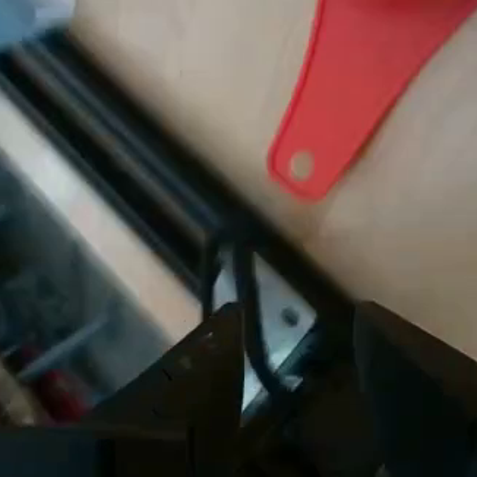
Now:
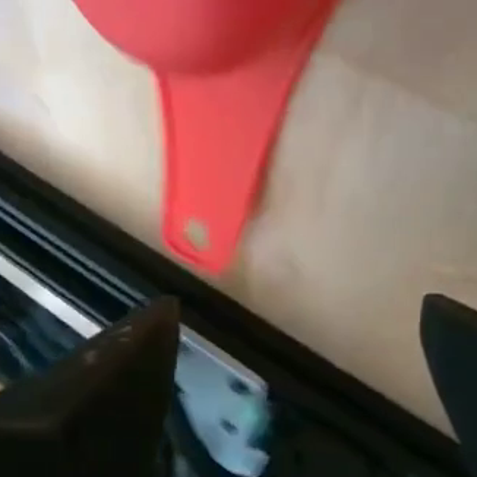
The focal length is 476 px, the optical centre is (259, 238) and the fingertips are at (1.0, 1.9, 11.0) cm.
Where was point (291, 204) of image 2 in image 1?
[384, 163]
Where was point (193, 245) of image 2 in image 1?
[294, 174]
